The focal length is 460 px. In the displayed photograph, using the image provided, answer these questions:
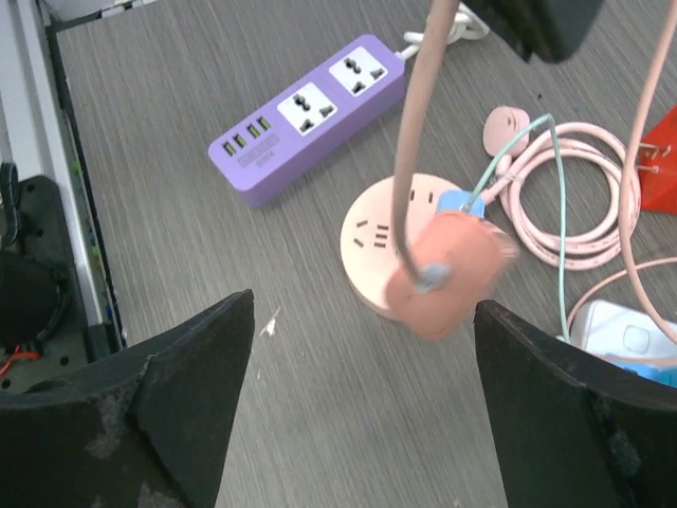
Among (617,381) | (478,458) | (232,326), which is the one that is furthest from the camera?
(478,458)

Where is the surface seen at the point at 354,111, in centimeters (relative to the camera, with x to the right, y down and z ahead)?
(1.3, -10.5, 33.9)

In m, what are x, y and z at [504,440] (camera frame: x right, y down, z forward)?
(0.042, 0.048, 0.114)

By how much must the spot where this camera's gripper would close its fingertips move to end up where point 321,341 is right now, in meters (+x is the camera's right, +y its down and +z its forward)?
(-0.020, 0.043, 0.171)

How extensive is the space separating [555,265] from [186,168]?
28.8 centimetres

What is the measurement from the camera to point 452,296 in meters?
0.151

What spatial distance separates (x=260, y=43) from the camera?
40.1 cm

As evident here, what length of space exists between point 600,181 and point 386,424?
24.0 cm

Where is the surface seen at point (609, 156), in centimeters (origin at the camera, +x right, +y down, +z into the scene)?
(21.0, -7.6, 33.7)

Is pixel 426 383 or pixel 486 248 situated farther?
pixel 426 383

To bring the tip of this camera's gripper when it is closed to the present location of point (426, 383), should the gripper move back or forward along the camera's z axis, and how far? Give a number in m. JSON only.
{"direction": "forward", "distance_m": 0.155}

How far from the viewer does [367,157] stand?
35.9 cm

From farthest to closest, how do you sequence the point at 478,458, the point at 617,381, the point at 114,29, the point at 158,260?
the point at 114,29
the point at 158,260
the point at 478,458
the point at 617,381

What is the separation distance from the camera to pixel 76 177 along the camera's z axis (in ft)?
1.252

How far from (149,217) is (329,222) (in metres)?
0.139

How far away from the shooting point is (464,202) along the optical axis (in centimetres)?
25.7

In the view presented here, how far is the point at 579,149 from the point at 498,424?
0.280 m

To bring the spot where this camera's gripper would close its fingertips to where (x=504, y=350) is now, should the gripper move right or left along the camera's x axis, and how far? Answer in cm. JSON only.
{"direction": "right", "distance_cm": 3.4}

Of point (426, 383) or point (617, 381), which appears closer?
point (617, 381)

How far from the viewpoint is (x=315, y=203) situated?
35.1 cm

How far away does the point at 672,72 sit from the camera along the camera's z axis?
35.4 cm

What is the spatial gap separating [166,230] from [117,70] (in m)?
0.160

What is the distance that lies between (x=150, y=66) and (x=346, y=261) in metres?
0.257

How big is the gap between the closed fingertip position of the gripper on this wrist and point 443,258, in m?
0.031

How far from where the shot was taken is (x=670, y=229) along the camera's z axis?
317mm

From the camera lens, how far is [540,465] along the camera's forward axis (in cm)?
8.9

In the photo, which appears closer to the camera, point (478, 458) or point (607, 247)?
point (478, 458)
